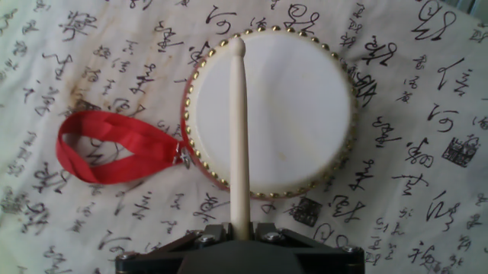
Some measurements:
(1) please estimate depth for the ribbon
Solution: Depth: 16 in.
(2) Determine the physical width of the ribbon.
Solution: 3 in wide.
(3) If I drew a straight line from the cloth at pixel (99, 54) to the ribbon at pixel (105, 125), how long would it be?
Solution: Roughly 4 in in a straight line.
(4) Which one is more distant from the lens: the cloth or the drum?
Solution: Farther: the cloth
(5) What would a ruler say the ribbon is, lengthwise?
Solution: Roughly 5 in.
